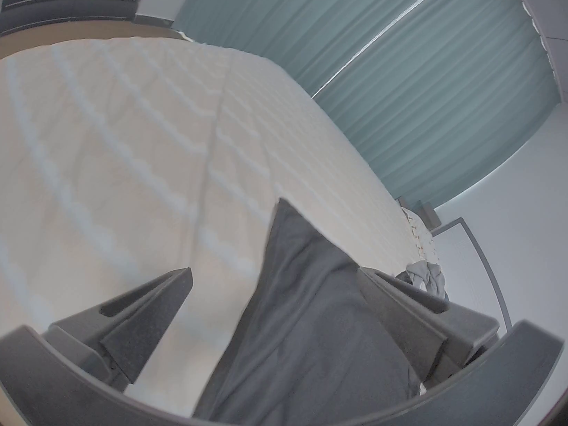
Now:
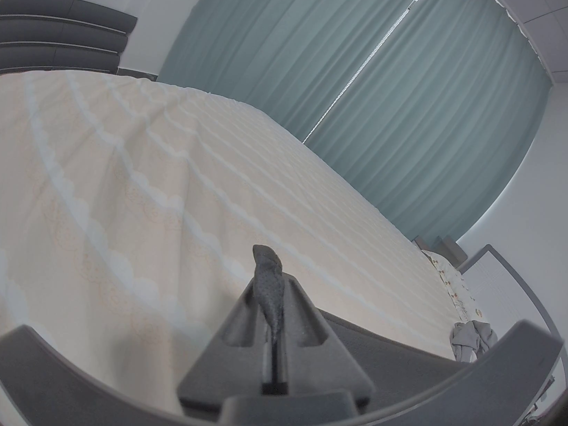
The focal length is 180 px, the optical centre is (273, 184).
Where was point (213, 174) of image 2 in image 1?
[267, 120]
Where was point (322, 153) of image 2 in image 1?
[330, 108]
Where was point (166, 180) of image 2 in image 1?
[250, 121]
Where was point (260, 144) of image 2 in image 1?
[285, 99]
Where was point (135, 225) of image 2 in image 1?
[247, 140]
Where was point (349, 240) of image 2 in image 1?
[339, 172]
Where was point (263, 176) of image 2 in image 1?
[291, 124]
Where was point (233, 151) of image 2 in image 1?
[272, 105]
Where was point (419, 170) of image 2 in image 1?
[413, 138]
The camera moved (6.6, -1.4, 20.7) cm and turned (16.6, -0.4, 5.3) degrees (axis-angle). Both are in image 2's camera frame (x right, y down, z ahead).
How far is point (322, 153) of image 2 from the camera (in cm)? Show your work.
Same point in image 1: (330, 108)
Lens distortion: too large to triangulate
Estimated depth ≈ 134.8 cm
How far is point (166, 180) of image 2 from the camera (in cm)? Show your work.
Same point in image 1: (250, 121)
Lens distortion: too large to triangulate
Estimated depth ≈ 18.3 cm
